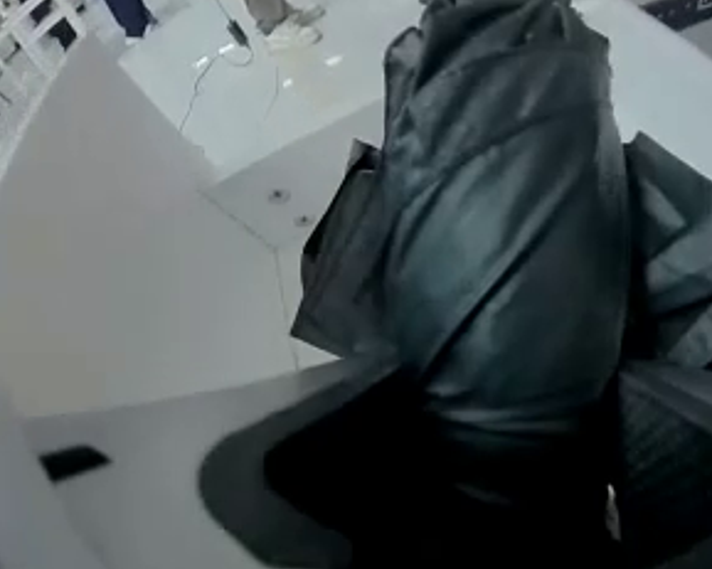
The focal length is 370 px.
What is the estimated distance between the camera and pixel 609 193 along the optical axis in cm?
7.2

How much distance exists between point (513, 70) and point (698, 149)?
0.549ft

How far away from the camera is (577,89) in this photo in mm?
70

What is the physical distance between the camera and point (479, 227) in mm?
78

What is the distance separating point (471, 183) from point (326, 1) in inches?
83.01

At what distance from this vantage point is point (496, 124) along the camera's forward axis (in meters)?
0.075

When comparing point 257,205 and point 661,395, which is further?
point 257,205

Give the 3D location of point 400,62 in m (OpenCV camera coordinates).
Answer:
(0.009, -0.060, 0.093)

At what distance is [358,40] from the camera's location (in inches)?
54.19

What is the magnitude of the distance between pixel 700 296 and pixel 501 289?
5.9 cm

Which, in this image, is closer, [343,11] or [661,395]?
[661,395]

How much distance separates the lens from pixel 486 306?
0.261 feet

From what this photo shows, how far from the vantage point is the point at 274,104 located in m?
1.386

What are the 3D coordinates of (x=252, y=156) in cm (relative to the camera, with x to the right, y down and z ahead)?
(-6.6, -7.4, 23.1)

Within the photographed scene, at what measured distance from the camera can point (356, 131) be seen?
218mm

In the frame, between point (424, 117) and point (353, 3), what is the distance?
194.0 centimetres

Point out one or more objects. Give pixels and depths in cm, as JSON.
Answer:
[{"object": "umbrella", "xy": [503, 208], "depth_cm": 7.5}]

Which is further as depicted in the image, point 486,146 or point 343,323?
point 343,323
